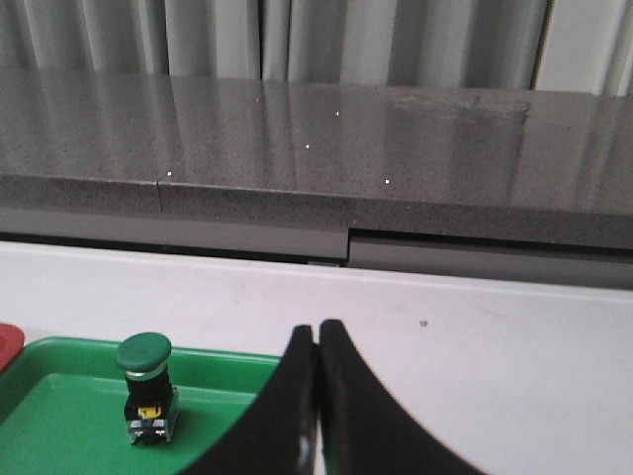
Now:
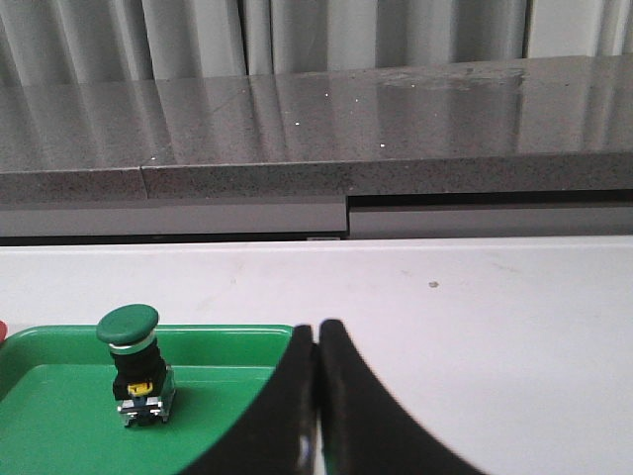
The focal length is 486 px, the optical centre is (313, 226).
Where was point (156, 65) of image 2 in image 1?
[173, 63]
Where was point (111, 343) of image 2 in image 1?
[128, 370]
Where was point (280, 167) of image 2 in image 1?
[289, 196]
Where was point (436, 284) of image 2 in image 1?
[426, 323]
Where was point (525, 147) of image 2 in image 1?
[520, 199]
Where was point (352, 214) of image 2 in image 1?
[353, 243]
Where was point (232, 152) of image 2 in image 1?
[244, 174]
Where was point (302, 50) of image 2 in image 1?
[316, 62]
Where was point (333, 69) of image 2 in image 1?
[346, 82]
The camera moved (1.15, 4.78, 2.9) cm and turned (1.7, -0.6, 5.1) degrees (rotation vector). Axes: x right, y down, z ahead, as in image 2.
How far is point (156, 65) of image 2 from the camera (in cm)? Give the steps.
Match in image 1: (173, 63)
Lens distortion: small
Without the rotation = (173, 63) rotated by (-1.7, 0.6, -5.1) degrees = (167, 92)
Disparity in y = 92 − 65 = 27 px
Pixels from centre = 92 − 226 = -134 px
Depth = (focal length × move down − pixels from centre × move ahead) ÷ disparity = (486 × 4.78 − (-134) × 2.9) ÷ 27 = (2323.08 − (-388.6)) ÷ 27 = 2711.68 ÷ 27 = 100.4 cm
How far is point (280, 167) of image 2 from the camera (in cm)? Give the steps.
Match in image 1: (289, 196)
Lens distortion: small
Without the rotation = (289, 196) rotated by (-1.7, 0.6, -5.1) degrees = (292, 212)
Disparity in y = 212 − 167 = 45 px
Pixels from centre = 212 − 226 = -14 px
Depth = (focal length × move down − pixels from centre × move ahead) ÷ disparity = (486 × 4.78 − (-14) × 2.9) ÷ 45 = (2323.08 − (-40.6)) ÷ 45 = 2363.68 ÷ 45 = 52.5 cm
